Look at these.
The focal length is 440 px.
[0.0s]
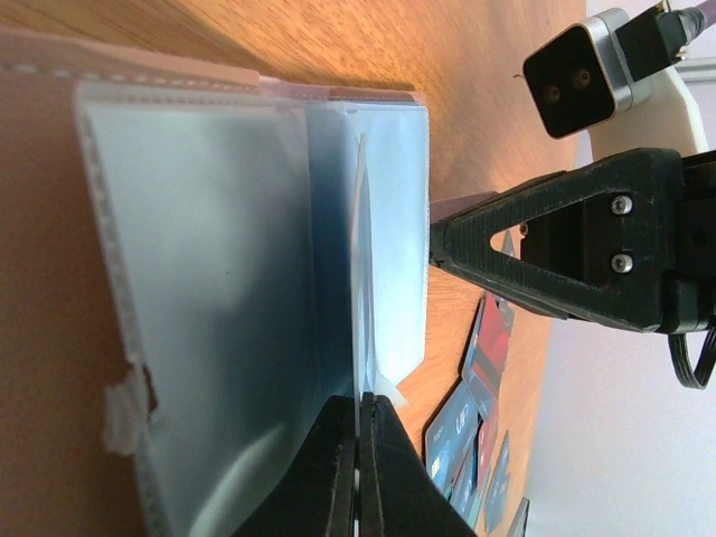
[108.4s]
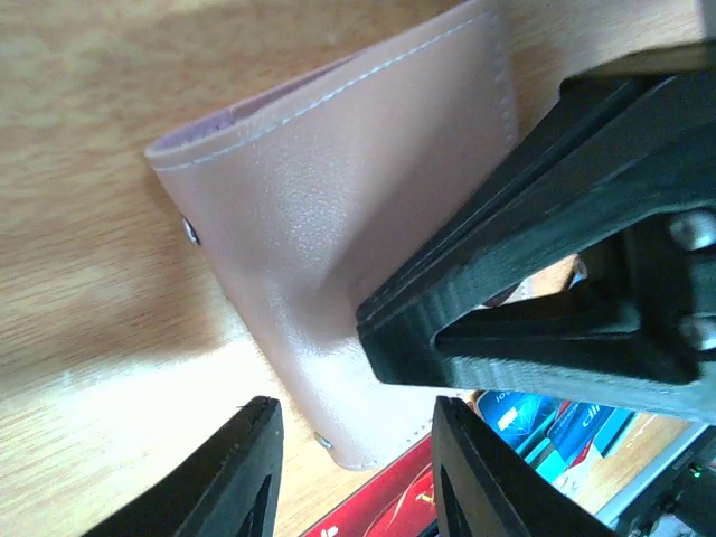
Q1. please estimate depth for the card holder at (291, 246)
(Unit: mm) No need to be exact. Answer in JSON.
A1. {"value_mm": 87}

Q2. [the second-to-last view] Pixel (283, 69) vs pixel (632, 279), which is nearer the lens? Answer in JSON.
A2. {"value": "pixel (283, 69)"}

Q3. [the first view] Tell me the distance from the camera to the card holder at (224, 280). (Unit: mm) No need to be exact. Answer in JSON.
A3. {"value_mm": 87}

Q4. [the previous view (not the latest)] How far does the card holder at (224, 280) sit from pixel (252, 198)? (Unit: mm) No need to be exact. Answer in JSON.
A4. {"value_mm": 18}

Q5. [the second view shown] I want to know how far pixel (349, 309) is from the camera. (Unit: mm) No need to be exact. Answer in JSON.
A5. {"value_mm": 102}

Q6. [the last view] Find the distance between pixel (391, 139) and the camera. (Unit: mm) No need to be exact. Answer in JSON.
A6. {"value_mm": 89}

